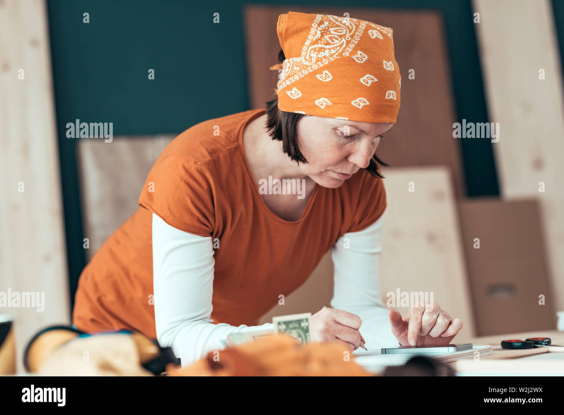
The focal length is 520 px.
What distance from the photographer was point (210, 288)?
117 centimetres

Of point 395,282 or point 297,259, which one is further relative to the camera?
point 395,282

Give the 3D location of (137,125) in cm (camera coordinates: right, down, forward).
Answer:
(-88, -50, 318)

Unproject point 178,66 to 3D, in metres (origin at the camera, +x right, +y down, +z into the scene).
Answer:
(-0.65, -0.89, 3.30)

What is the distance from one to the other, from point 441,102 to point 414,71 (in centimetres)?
29

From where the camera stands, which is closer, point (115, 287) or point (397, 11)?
point (115, 287)

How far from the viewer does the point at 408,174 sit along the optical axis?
3.27 m

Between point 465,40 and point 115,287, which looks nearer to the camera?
point 115,287

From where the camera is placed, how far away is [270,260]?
1.39m

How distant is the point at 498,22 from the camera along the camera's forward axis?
3605 millimetres

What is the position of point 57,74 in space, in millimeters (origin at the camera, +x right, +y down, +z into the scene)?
(-1333, -787, 3092)

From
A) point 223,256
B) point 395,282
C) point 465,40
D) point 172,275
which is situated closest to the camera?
point 172,275

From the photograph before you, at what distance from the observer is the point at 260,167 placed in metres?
1.35

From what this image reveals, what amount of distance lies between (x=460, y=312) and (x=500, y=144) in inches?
48.7

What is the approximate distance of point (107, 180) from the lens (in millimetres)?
2963

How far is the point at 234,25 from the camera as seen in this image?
3.40 m

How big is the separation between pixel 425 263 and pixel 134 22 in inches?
91.6

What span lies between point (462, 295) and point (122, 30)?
8.57 feet

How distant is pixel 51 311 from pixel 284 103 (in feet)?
6.94

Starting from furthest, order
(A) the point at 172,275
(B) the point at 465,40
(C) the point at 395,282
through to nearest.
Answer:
(B) the point at 465,40 → (C) the point at 395,282 → (A) the point at 172,275

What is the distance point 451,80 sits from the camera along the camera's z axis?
3.73m

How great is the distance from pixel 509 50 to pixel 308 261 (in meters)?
2.83

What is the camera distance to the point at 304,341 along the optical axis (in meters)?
0.85
